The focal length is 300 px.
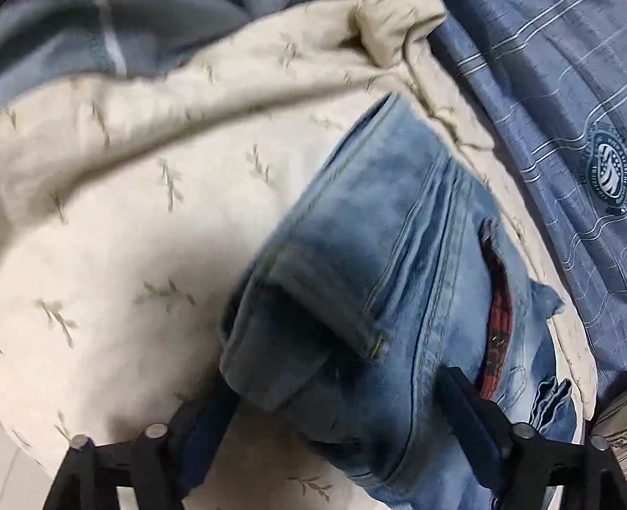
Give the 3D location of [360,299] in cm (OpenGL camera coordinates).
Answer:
(1.5, -1.4, -9.0)

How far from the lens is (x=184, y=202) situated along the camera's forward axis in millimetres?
125

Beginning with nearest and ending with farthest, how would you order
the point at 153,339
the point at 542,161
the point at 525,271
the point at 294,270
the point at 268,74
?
1. the point at 294,270
2. the point at 153,339
3. the point at 268,74
4. the point at 525,271
5. the point at 542,161

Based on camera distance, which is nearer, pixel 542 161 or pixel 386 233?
pixel 386 233

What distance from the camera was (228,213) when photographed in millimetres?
134

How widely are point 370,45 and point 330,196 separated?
0.211 m

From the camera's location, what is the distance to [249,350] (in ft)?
0.253

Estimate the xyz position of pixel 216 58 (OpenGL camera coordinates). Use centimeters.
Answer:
(-6.0, 12.0, -14.2)

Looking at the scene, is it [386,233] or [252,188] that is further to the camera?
[252,188]

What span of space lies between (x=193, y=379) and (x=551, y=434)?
0.372m

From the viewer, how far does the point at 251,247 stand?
0.134 meters

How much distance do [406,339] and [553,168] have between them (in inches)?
16.00

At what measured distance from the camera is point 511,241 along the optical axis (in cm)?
18.1

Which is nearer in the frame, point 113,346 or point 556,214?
point 113,346

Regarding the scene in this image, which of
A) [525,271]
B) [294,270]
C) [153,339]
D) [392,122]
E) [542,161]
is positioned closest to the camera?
[294,270]

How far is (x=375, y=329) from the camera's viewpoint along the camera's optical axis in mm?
91

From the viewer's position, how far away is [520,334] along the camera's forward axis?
0.173m

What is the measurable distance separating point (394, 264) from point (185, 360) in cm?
9.1

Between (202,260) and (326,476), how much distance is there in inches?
4.62

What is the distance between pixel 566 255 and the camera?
325mm

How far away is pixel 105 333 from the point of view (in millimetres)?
92

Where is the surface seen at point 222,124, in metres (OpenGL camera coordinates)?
(-0.050, 0.072, -0.145)

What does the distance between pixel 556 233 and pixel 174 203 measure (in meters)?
0.456
